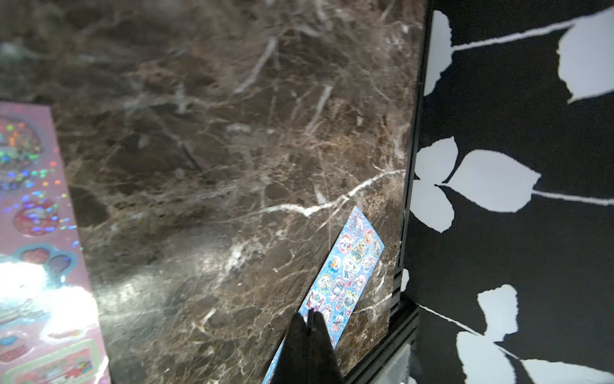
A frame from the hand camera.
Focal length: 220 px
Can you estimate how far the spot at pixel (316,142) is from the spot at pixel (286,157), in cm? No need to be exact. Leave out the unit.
3
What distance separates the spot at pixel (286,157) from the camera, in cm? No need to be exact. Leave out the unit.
15
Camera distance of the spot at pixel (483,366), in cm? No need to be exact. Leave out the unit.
33
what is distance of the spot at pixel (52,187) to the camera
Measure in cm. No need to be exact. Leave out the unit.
8
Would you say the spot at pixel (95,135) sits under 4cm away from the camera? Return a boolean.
False
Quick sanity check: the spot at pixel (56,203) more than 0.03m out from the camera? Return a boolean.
True
